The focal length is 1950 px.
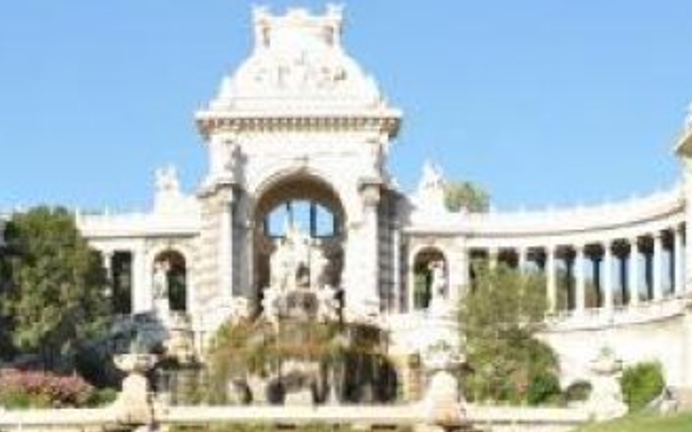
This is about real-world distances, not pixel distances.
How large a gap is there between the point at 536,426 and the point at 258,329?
14.3 metres

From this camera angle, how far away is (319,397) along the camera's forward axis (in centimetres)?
7005

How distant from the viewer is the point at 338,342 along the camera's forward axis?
71.6 metres

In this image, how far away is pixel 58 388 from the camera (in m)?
76.8

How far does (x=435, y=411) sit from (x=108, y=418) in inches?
410

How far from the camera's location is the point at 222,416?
60.7 m

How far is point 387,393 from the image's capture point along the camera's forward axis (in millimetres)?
72173

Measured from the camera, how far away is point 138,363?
6488 cm

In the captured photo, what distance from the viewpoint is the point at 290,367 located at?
70.3 metres

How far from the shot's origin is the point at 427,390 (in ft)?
225

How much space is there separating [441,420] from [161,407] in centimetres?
1016

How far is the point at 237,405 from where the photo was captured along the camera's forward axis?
67125 mm

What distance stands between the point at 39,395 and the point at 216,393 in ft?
27.8

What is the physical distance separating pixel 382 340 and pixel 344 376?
644 centimetres

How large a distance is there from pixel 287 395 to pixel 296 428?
11.4m

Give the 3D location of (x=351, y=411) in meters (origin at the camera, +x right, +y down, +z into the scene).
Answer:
(0.17, 6.24, 62.20)

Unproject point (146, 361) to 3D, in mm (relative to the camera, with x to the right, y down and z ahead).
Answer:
(-6641, 4851, 65375)

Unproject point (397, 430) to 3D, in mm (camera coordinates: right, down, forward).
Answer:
(1537, 6394, 58103)
